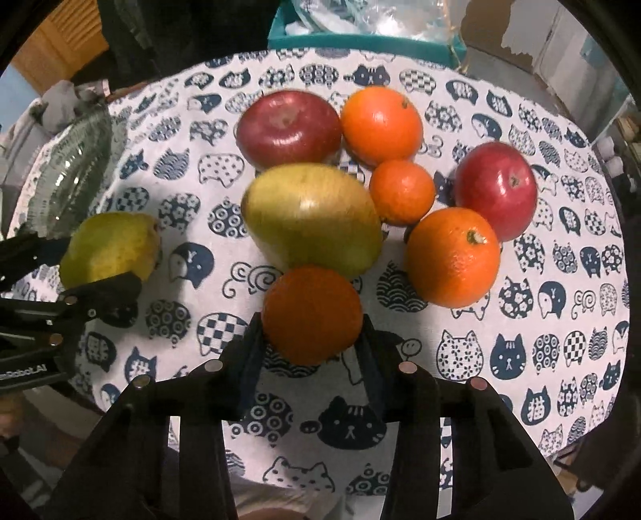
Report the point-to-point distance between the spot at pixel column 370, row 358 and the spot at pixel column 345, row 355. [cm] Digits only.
6.4
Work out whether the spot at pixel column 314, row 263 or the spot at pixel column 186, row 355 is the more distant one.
spot at pixel column 186, row 355
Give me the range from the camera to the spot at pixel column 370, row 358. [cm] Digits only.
8.4
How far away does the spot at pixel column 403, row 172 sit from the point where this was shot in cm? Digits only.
14.2
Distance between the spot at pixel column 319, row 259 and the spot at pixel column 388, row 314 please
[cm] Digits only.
6.4
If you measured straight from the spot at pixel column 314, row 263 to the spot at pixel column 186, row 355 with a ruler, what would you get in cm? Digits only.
11.2
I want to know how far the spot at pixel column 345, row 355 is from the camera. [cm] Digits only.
14.3
